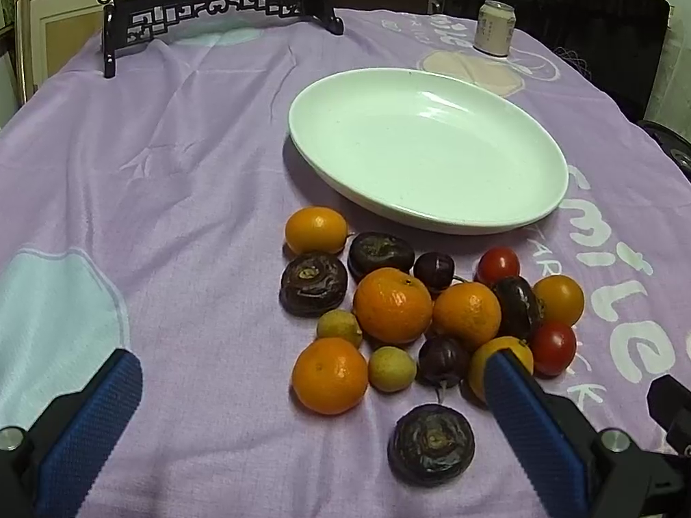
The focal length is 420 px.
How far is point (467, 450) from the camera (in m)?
0.16
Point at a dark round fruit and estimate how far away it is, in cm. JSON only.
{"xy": [430, 447], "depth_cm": 16.6}
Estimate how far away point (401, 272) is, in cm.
23.6
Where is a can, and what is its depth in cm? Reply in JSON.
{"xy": [494, 18], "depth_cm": 58.3}
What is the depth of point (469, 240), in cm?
29.5
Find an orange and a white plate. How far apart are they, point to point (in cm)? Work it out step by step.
Orange: at (392, 305), depth ≈ 21.9 cm
White plate: at (430, 150), depth ≈ 37.5 cm
Difference across the image ≈ 13.3 cm
Depth difference = 37.5 - 21.9 = 15.6 cm
Straight-line distance = √(difference across the image² + depth difference²) = √(13.3² + 15.6²) = 20.5 cm
